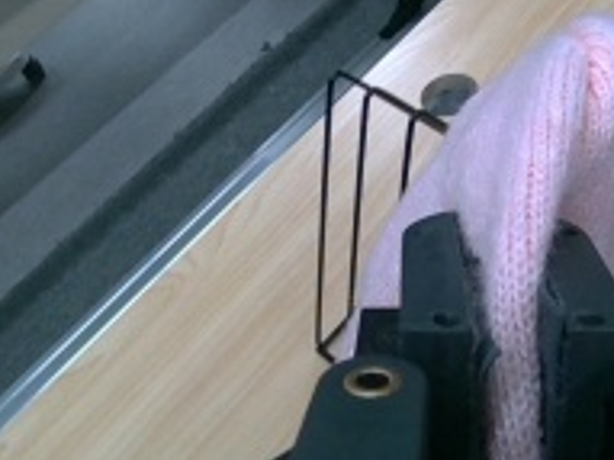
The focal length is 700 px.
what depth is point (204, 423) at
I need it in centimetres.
48.0
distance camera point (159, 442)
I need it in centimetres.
48.4
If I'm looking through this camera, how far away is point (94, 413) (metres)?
0.517
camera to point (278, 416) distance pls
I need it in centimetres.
46.3
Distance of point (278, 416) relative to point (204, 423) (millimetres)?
53
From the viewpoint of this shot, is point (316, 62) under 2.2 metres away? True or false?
true
